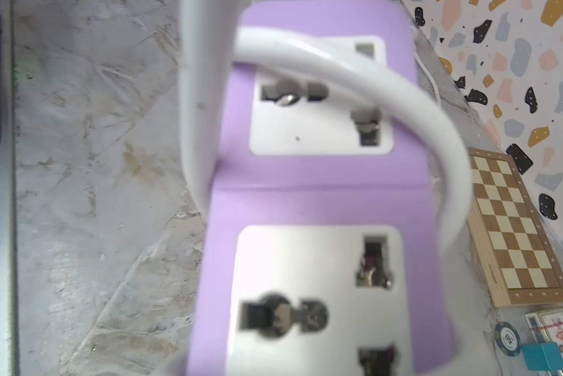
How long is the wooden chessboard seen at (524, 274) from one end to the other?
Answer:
23.8 centimeters
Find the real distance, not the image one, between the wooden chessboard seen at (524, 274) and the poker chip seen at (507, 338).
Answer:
8.6 centimeters
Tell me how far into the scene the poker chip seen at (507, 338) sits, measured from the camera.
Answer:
37.4 centimeters
